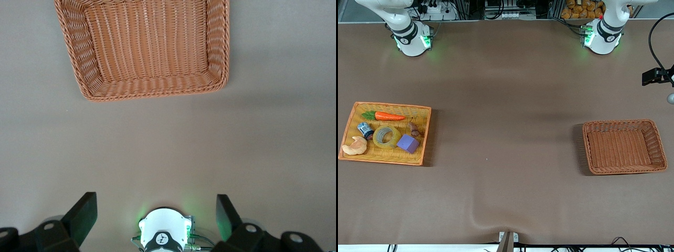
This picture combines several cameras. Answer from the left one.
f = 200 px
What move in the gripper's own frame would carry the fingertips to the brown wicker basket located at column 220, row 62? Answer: About 12.5 centimeters right, 18.4 centimeters up and 31.2 centimeters forward.
